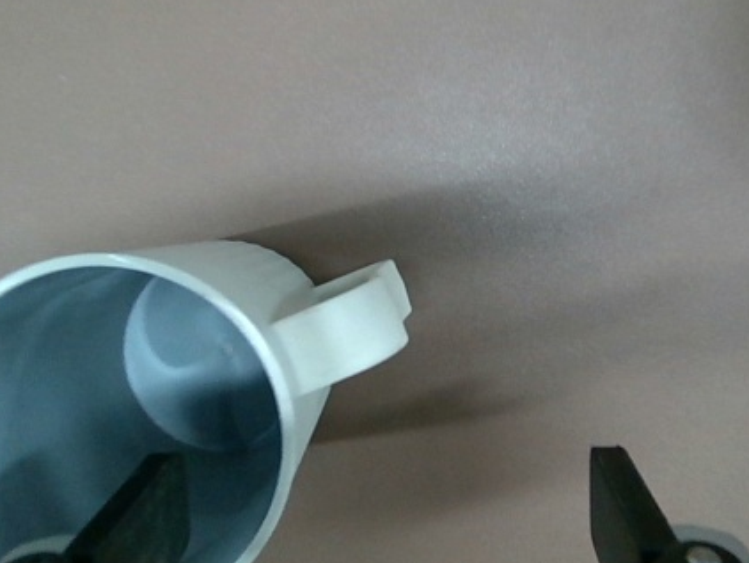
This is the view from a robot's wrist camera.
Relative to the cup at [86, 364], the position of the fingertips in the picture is lower.
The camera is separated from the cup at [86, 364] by 21.2 centimeters.
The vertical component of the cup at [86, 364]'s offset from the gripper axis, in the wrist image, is 0.5 centimeters up.
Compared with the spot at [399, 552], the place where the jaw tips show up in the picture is higher.
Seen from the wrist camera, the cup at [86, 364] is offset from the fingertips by 9.8 centimeters left.
